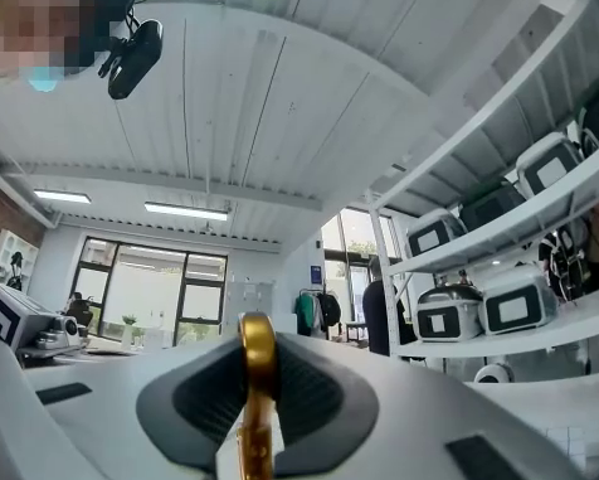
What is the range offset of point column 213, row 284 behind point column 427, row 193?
Roughly 8 ft farther from the camera.
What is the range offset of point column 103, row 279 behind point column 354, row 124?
Roughly 3 ft farther from the camera.
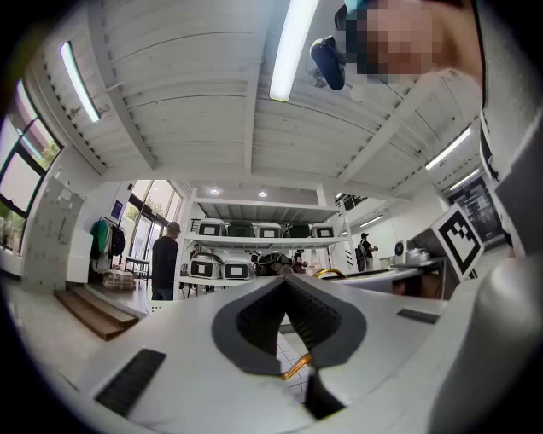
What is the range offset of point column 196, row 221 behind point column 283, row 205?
Roughly 15 ft farther from the camera.
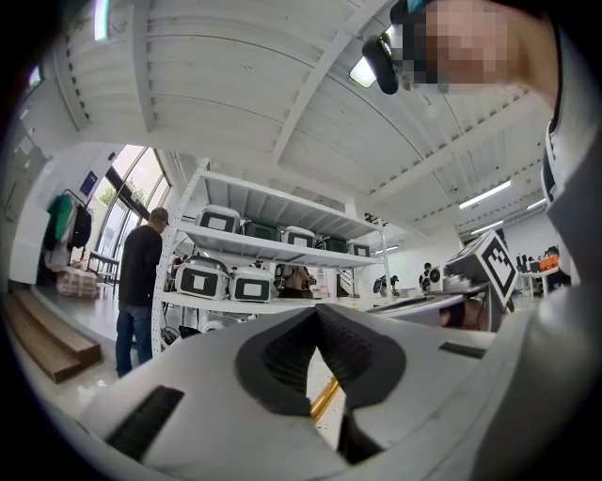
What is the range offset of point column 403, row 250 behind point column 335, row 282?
Roughly 2 ft farther from the camera.
